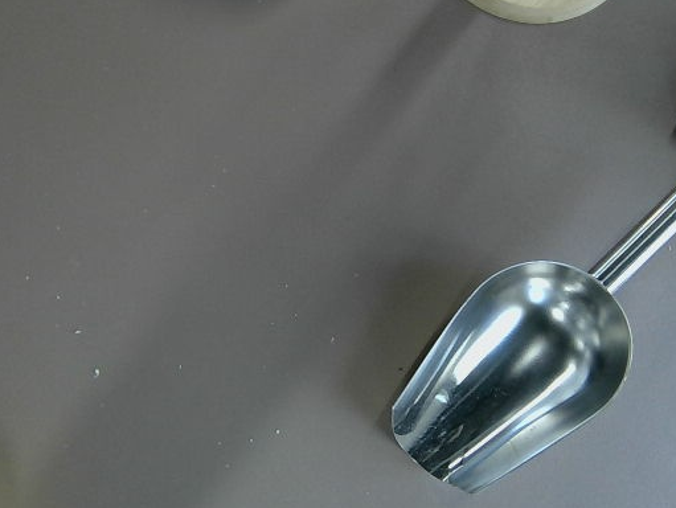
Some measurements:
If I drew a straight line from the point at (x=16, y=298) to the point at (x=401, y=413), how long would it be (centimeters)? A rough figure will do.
around 24 centimeters
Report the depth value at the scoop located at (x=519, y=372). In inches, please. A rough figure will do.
around 14 inches
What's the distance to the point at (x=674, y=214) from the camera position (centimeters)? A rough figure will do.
around 34 centimeters
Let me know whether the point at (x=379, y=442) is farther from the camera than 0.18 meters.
yep
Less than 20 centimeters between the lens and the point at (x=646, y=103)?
nope
